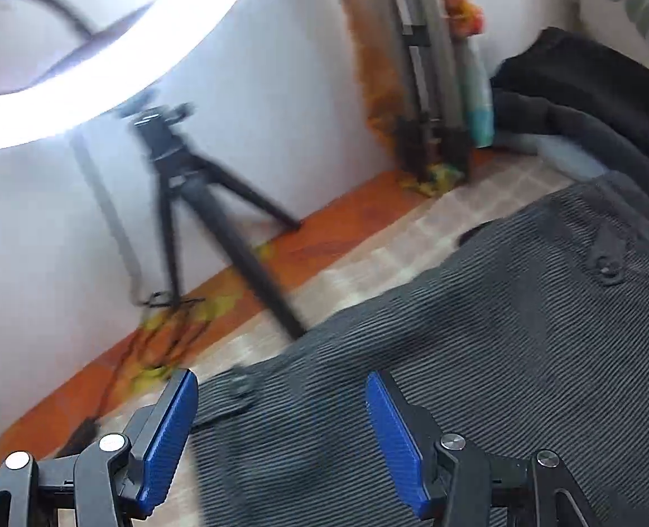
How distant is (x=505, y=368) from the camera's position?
0.18m

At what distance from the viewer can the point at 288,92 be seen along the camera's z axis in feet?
0.94

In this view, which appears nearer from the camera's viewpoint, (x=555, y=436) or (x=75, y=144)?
(x=555, y=436)

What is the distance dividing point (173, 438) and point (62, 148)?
251mm

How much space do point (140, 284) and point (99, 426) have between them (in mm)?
148

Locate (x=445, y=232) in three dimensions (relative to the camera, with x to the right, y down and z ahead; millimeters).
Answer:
(109, -29, 295)

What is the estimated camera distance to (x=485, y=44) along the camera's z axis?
0.37m

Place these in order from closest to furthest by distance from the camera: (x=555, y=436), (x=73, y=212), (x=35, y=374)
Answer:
(x=555, y=436) < (x=73, y=212) < (x=35, y=374)

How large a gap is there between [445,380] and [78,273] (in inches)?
12.43

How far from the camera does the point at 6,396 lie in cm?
25.7

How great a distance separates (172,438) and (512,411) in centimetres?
17.3

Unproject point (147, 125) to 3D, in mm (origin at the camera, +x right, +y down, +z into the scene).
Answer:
(-107, -88, 179)

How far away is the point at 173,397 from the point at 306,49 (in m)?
0.30

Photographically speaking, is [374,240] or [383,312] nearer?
[383,312]

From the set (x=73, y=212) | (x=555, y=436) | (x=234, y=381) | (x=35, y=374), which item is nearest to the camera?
(x=555, y=436)

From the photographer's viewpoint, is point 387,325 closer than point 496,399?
No

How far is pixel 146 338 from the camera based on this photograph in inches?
11.93

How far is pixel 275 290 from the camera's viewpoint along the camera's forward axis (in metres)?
0.23

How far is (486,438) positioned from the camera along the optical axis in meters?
0.15

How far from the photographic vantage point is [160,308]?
324 mm

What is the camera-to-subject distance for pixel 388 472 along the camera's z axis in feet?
0.51

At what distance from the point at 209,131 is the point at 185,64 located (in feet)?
0.21

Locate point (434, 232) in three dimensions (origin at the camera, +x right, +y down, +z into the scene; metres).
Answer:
(0.100, -0.029, 0.298)
